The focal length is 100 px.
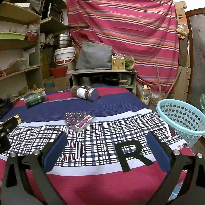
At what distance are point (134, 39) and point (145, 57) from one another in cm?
35.2

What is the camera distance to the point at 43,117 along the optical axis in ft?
1.07

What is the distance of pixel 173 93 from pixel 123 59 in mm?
1267

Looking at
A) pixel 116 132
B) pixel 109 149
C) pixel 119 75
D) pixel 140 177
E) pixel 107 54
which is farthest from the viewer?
pixel 119 75

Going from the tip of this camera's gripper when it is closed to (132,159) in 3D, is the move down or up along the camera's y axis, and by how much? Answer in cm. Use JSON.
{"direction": "down", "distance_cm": 7.7}

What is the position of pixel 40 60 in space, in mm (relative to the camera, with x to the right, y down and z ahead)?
(-699, -471, 849)

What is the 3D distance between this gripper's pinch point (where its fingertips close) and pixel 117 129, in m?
0.13

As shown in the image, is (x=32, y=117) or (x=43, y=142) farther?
(x=32, y=117)

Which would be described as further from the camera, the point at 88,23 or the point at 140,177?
the point at 88,23

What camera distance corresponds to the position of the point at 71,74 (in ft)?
3.64

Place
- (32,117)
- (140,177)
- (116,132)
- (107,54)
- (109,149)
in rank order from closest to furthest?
(140,177), (109,149), (116,132), (32,117), (107,54)

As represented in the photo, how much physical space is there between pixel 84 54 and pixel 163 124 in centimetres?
116.1

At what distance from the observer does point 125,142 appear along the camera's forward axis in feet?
0.69

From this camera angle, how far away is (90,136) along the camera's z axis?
0.762 feet

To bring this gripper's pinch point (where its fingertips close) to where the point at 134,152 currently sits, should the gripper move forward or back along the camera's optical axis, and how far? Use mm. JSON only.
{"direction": "forward", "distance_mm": 53}

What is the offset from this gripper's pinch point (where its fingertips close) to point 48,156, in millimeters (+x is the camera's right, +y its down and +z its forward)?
(-52, 7, -65)

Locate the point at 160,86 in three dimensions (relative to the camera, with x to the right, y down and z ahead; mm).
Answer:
(1016, -285, 1456)

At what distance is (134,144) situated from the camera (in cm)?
20.2

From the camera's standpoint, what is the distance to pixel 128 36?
3.822ft

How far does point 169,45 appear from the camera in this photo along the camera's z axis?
3.848 ft

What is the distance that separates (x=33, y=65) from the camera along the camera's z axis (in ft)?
2.76

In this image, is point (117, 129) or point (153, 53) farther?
point (153, 53)

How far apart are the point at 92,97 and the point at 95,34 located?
1.22m

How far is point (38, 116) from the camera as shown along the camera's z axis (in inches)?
13.08

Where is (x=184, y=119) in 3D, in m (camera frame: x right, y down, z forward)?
(0.407, 0.085, 0.352)

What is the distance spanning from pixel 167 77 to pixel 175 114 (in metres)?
1.39

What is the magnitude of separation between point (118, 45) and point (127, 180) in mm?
1481
